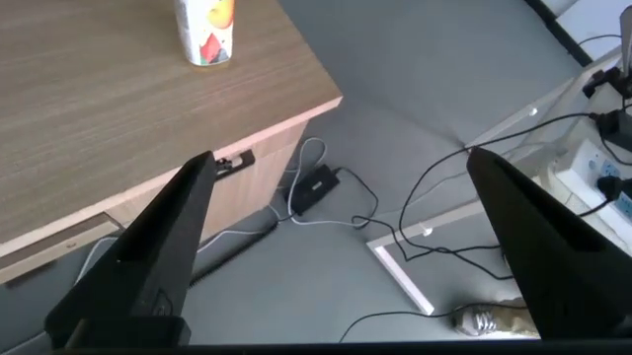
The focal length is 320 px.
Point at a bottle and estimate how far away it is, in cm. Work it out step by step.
Pixel: (205, 30)
Endpoints: (180, 33), (232, 33)
Apparent size = 232 - 180 = 52 px
Physical size ≈ 6.2 cm
Distance from the camera = focal length × physical size / apparent size = 320 × 6.2 / 52 = 38.2 cm
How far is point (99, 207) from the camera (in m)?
0.36
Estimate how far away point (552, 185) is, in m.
0.54
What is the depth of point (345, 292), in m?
1.15
